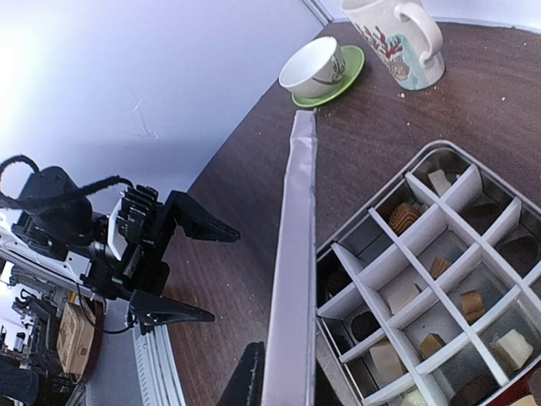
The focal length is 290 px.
the spot at 372,115 camera range ... 364 millimetres
shallower of the spot at 137,79 and the spot at 426,138 ... the spot at 426,138
farther one between the spot at 370,383 and the spot at 57,47 ... the spot at 57,47
the spot at 484,48 camera range ... 272 millimetres
measured distance the spot at 57,47 to the spot at 484,48 ... 774 millimetres
the spot at 161,282 distance to camera ... 293 millimetres
the spot at 370,383 to the spot at 137,79 dist ... 668 millimetres
Euclidean the spot at 372,115–the spot at 426,138 ... 97 millimetres
